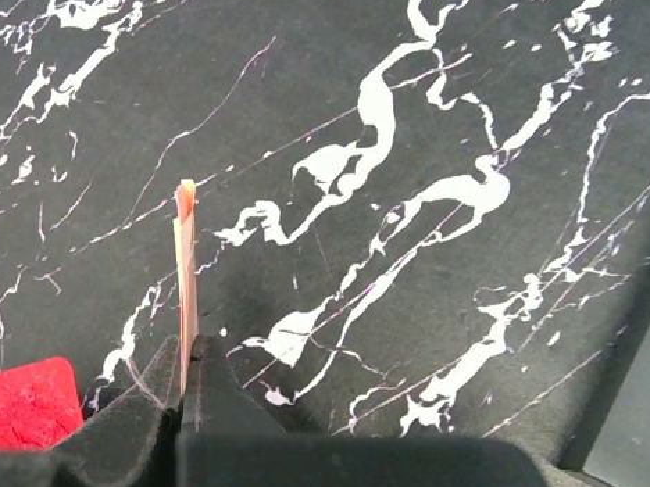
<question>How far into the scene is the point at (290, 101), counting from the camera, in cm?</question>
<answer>22.5 centimetres.</answer>
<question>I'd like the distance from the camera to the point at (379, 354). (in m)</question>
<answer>0.192 metres.</answer>
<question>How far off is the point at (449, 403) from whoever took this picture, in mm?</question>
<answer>184 millimetres.</answer>
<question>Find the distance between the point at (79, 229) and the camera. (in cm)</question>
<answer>22.3 centimetres.</answer>
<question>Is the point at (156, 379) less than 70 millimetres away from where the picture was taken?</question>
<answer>No.</answer>
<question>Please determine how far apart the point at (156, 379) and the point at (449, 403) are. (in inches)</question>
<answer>4.1 inches.</answer>
